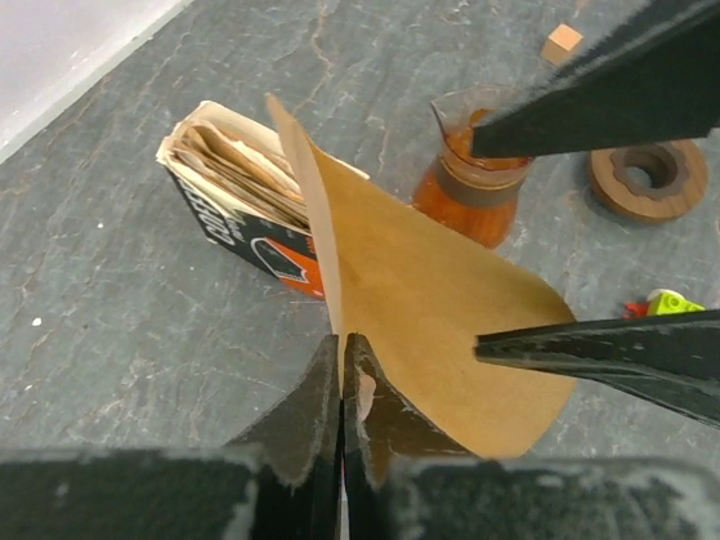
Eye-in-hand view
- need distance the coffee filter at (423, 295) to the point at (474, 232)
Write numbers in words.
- Thirty-two centimetres
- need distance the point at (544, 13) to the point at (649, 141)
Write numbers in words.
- Fifty-two centimetres
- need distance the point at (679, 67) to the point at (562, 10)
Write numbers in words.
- Fifty-four centimetres
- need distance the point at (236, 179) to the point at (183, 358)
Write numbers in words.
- Seventeen centimetres
